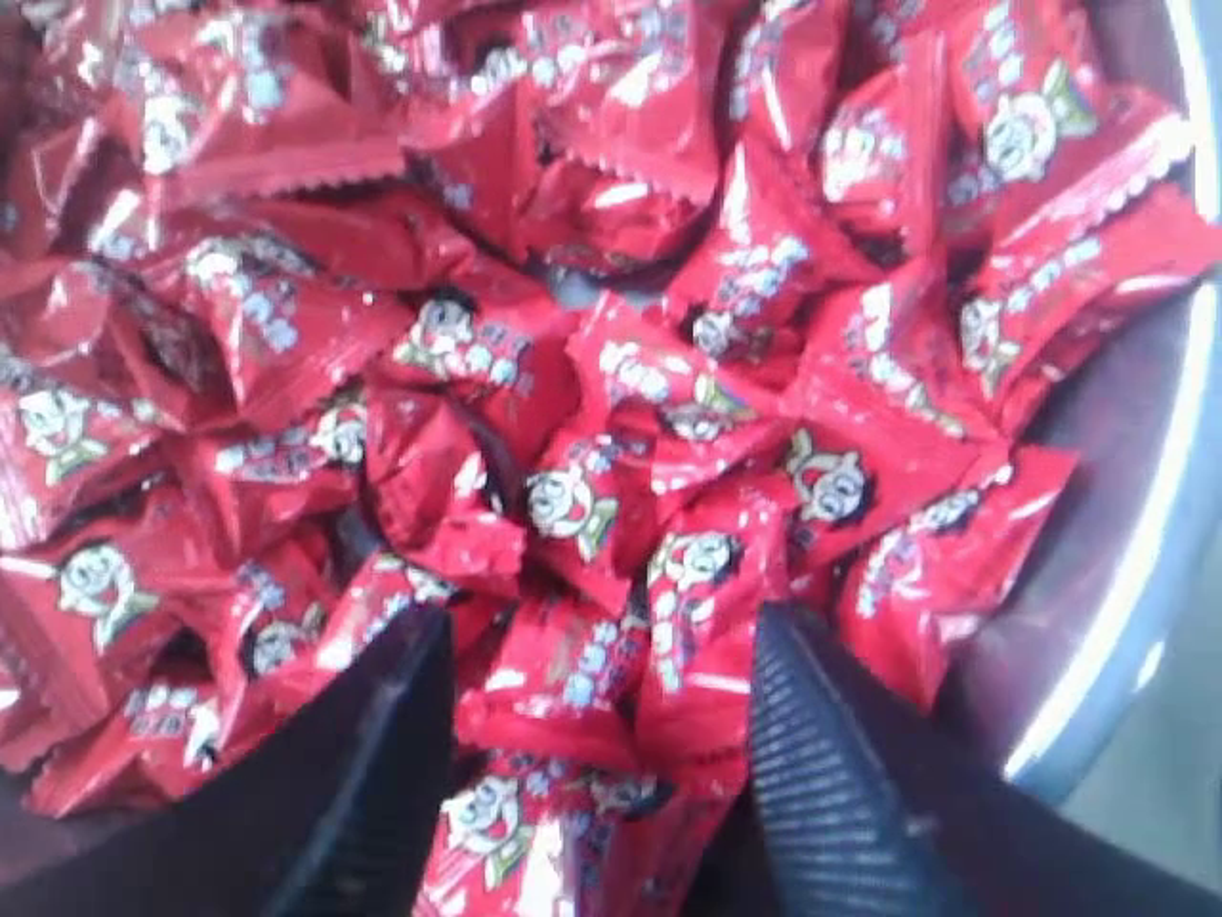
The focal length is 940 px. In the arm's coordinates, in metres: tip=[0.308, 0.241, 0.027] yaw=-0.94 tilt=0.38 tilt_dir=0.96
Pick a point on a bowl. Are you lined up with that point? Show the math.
Bowl: pixel (1144, 574)
Spot straight below the gripper: (622, 626)
Error right in the picture ≈ 0.068 m
Error up in the picture ≈ 0.013 m
Picture right, in the arm's axes = (cos(yaw), sin(yaw)) = (cos(-0.94), sin(-0.94)) = (0.590, -0.808)
Picture up, in the arm's axes = (-sin(yaw), cos(yaw)) = (0.808, 0.590)
Move = error right × picture right + error up × picture up = 0.068 × (0.590, -0.808) + 0.013 × (0.808, 0.590) = (0.051, -0.047) m
New position = tip + move = (0.308, 0.241) + (0.051, -0.047) = (0.359, 0.194) m
Distance to move = √(0.051² + (-0.047)²) = 0.069 m
Lined up (within 0.02 m)? 0.069 ≥ 0.02, so no
